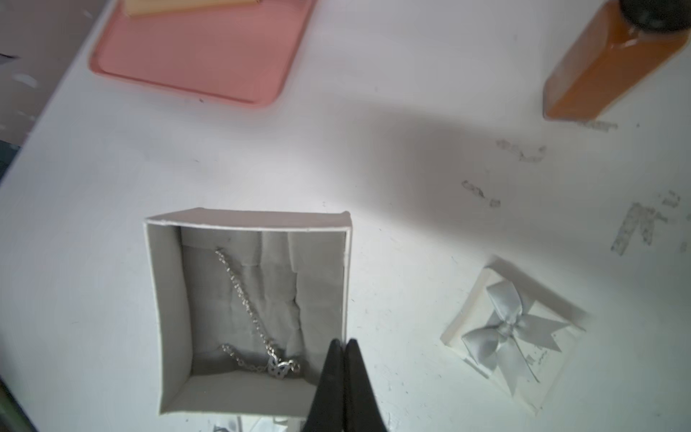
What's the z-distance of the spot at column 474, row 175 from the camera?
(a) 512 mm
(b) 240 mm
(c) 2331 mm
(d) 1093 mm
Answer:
(b)
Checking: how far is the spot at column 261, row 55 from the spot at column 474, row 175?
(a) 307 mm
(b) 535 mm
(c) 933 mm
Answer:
(a)
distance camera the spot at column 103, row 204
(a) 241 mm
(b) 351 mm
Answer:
(b)
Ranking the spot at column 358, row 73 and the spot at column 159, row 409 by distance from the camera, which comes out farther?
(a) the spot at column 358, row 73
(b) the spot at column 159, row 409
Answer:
(a)
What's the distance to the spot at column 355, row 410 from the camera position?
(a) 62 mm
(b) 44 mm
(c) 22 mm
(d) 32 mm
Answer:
(a)
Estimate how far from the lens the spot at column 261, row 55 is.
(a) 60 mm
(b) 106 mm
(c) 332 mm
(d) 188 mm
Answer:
(c)
